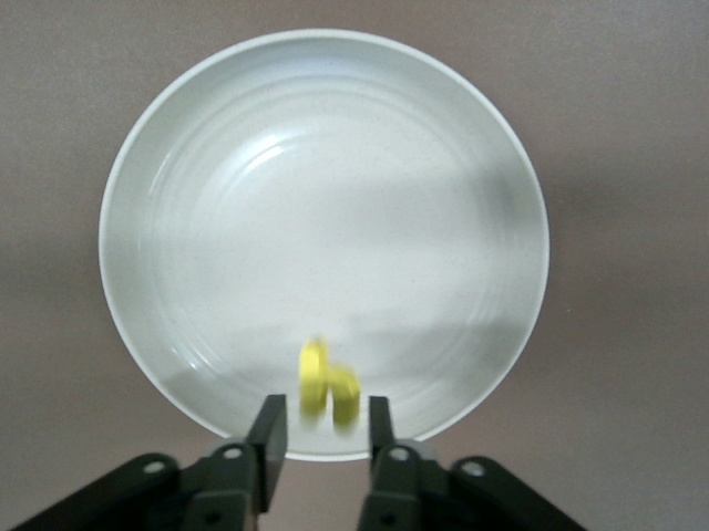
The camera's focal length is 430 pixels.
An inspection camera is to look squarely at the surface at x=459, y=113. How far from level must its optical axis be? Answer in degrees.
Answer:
54
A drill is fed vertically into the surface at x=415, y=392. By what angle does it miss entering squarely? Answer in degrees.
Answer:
26
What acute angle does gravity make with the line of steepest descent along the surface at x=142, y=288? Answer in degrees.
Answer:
54
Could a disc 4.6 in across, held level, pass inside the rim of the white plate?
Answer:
Yep.
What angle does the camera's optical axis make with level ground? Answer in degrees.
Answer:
74
